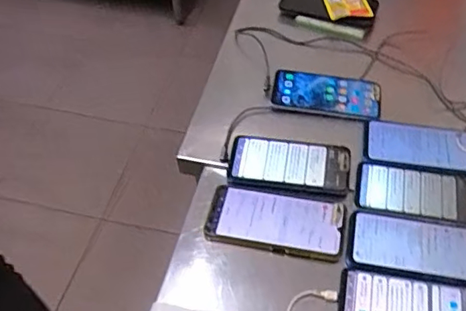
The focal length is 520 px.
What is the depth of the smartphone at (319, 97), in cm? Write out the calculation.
Opposite edges: (272, 87), (380, 102)
Real size across the view ≈ 16.5 cm
Size in pixels = √((380 - 272)² + (102 - 87)²) = 109 px
Distance = focal length · real size / size in pixels = 520 · 16.5 / 109 = 78.7 cm
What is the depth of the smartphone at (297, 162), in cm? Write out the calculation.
Opposite edges: (230, 158), (349, 172)
Real size across the view ≈ 16.3 cm
Size in pixels = √((349 - 230)² + (172 - 158)²) = 120 px
Distance = focal length · real size / size in pixels = 520 · 16.3 / 120 = 70.6 cm
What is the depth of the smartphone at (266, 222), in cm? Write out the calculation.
Opposite edges: (208, 212), (342, 233)
Real size across the view ≈ 17.1 cm
Size in pixels = √((342 - 208)² + (233 - 212)²) = 136 px
Distance = focal length · real size / size in pixels = 520 · 17.1 / 136 = 65.4 cm
